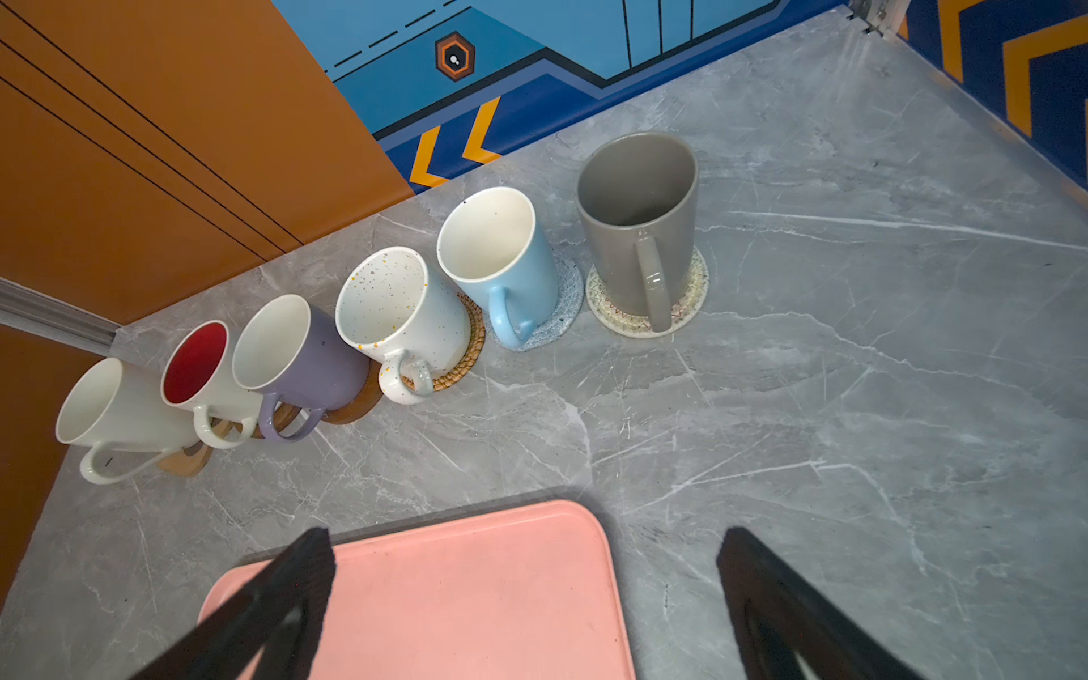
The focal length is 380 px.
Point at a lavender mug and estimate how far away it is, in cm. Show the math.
Location: (307, 345)
Endpoints: (249, 323), (328, 411)
Size in the image = √((328 − 249)² + (411 − 323)²) = 118 px
Actual size ≈ 10.8 cm
Depth = focal length × actual size / size in the image = 380 × 10.8 / 118 = 34.8 cm
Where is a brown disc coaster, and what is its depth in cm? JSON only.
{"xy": [477, 334], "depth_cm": 38.6}
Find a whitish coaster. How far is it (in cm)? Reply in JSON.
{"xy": [621, 322], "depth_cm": 33.9}
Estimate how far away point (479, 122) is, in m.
0.488
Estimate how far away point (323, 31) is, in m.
0.385
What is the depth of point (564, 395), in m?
0.334
